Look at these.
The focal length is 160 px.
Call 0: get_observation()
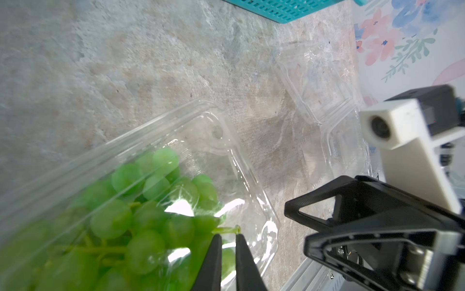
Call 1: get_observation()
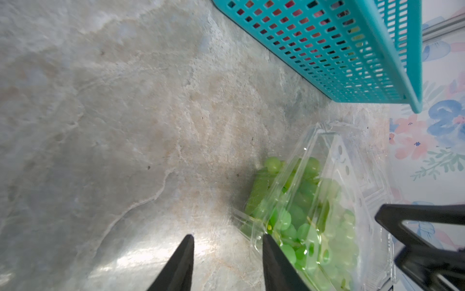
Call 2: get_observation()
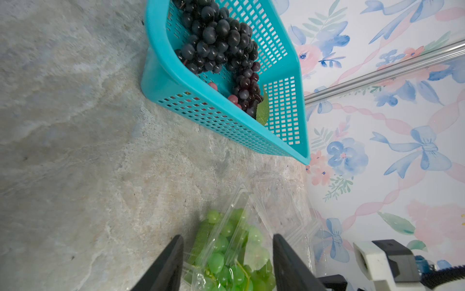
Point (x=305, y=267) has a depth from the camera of 68 millimeters.
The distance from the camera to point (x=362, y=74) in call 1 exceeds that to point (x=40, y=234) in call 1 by 99 millimeters.
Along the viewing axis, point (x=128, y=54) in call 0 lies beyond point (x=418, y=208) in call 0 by 32 millimeters.
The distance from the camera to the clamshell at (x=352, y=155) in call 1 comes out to 353 millimeters.
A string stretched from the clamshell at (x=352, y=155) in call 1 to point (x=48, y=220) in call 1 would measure 455 millimeters.
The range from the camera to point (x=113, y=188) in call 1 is 112 millimeters.
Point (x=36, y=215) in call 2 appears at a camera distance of 119 millimeters.
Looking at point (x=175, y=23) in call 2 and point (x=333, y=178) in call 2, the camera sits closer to point (x=175, y=23) in call 2.
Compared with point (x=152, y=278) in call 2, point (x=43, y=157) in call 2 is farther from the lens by 63 millimeters.
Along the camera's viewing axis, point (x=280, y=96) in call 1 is 217 millimeters out.
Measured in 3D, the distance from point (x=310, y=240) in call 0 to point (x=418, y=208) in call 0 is 74 millimeters.
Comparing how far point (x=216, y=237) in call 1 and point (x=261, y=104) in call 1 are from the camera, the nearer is point (x=216, y=237) in call 1.
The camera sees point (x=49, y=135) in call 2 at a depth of 130 millimeters.
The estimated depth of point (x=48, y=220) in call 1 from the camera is 95 millimeters.
